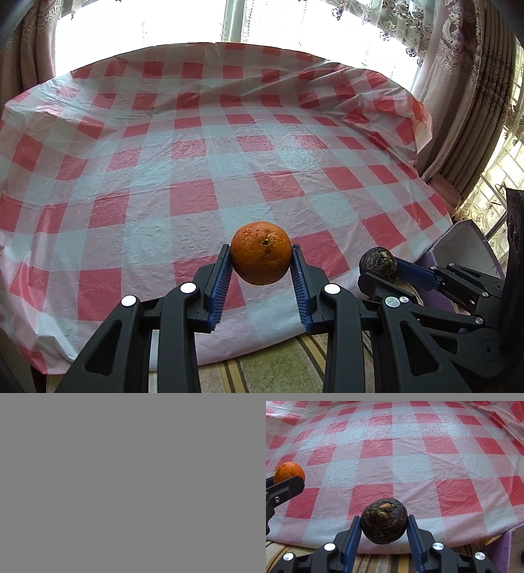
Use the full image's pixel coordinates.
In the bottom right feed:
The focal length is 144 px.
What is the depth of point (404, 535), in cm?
14.3
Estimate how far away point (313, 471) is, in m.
0.236
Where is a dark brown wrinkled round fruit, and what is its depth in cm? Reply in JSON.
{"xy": [384, 520], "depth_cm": 10.7}
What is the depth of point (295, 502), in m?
0.198
